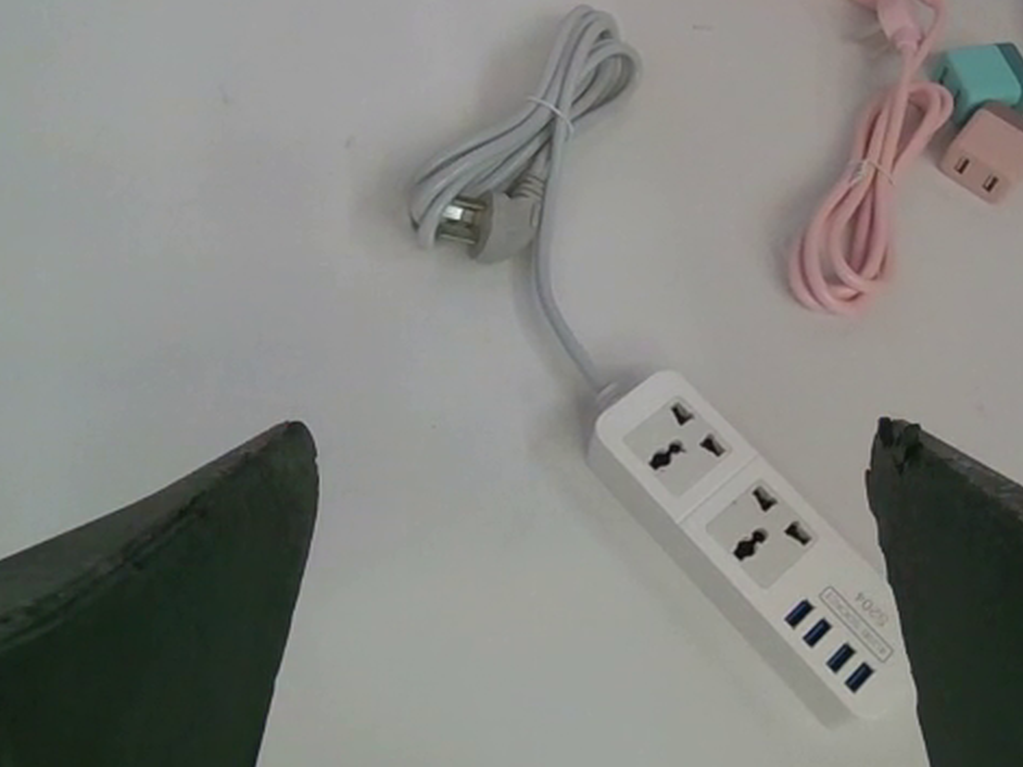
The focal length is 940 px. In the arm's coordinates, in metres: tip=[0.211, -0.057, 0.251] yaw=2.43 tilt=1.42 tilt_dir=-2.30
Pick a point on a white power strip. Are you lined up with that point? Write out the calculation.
White power strip: pixel (791, 585)
Where the gripper would land, going straight down: (540, 698)
Gap right in the picture ≈ 0.096 m
Gap up in the picture ≈ 0.038 m
Picture right, in the arm's axes = (cos(yaw), sin(yaw)) = (cos(2.43), sin(2.43)) = (-0.757, 0.653)
Picture up, in the arm's axes = (-sin(yaw), cos(yaw)) = (-0.653, -0.757)
Move = gap right × picture right + gap up × picture up = 0.096 × (-0.757, 0.653) + 0.038 × (-0.653, -0.757) = (-0.097, 0.034) m
Target = tip + move = (0.211, -0.057) + (-0.097, 0.034) = (0.114, -0.023) m
Length of the move = √((-0.097)² + 0.034²) = 0.103 m
Lined up (within 0.02 m)? 0.103 ≥ 0.02, so no
